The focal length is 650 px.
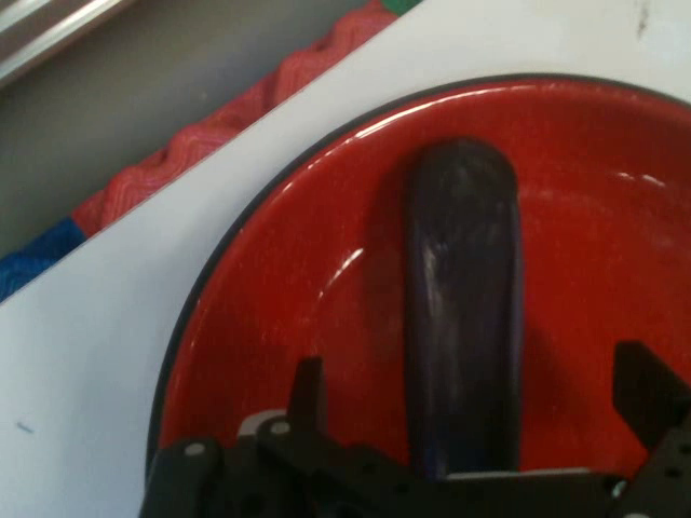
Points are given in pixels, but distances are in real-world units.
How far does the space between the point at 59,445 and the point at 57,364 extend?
0.028 meters

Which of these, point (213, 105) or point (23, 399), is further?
point (213, 105)

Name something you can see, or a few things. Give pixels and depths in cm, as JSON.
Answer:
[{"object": "eggplant", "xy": [463, 313], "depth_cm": 21.0}, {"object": "red plate", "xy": [270, 290], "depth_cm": 22.8}]

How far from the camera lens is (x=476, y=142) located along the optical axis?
0.228 meters

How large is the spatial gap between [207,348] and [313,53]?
315 mm

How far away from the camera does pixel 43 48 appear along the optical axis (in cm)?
32.5

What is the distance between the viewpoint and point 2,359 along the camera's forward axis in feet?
0.759

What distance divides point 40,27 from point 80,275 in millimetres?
147

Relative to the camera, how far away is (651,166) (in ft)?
0.783

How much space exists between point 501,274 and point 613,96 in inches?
2.95

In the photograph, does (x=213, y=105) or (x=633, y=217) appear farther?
(x=213, y=105)

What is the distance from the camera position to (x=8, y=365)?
231 millimetres

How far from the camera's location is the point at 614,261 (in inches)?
9.48

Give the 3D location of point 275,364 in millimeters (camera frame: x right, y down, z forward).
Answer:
(-25, 37, 229)

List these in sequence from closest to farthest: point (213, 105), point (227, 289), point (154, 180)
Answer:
point (227, 289) → point (154, 180) → point (213, 105)

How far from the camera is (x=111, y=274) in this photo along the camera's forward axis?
9.39 inches

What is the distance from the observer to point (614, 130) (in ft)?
0.765

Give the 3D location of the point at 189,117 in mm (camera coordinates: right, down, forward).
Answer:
(-119, -107, 498)
